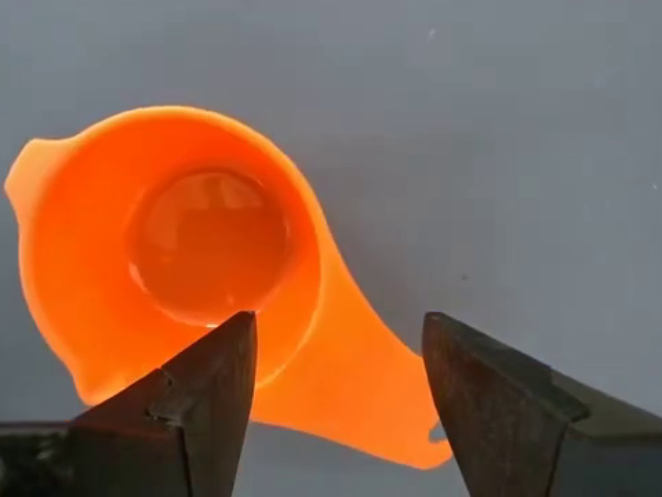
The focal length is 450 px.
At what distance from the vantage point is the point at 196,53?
185 millimetres

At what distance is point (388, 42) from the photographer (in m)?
0.187

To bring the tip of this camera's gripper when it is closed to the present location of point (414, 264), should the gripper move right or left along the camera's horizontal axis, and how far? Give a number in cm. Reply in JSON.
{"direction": "right", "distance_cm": 3.4}

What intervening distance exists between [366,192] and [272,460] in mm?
134

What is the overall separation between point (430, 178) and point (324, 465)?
0.143 meters

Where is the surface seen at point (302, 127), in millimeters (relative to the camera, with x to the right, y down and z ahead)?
(-12, -52, 191)

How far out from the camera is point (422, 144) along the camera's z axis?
19.4 cm

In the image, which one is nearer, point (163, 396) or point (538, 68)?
point (163, 396)

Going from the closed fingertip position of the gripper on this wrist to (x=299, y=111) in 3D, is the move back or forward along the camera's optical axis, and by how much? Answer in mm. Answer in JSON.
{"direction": "forward", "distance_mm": 80}

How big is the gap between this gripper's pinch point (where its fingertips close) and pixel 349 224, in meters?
0.094

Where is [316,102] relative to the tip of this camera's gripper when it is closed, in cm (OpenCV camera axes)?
(-0.9, -8.2, 8.0)

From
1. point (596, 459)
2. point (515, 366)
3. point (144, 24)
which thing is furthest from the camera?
point (144, 24)

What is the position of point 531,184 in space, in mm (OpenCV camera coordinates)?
(86, -28, 199)

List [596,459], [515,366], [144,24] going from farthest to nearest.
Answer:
1. [144,24]
2. [515,366]
3. [596,459]

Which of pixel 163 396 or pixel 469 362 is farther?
pixel 469 362

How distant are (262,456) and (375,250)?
0.112 metres

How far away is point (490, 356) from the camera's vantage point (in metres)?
0.081

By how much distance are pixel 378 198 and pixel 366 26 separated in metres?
0.071

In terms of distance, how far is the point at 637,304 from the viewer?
21.0cm

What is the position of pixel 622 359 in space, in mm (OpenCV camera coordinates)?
(135, 52, 215)

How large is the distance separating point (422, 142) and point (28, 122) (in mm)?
172

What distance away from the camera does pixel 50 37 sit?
0.182 meters

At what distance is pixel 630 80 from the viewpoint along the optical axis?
194 mm

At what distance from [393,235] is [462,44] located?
0.084 metres

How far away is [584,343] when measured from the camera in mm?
213

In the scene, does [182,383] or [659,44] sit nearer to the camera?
[182,383]

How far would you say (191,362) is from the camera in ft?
0.246
